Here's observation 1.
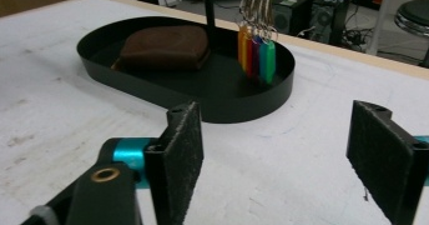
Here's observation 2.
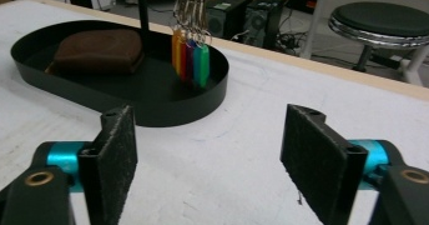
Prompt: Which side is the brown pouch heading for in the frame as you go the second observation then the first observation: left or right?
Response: Right.

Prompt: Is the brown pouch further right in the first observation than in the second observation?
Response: Yes.

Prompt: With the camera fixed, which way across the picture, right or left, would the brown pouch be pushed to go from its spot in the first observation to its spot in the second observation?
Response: Left.

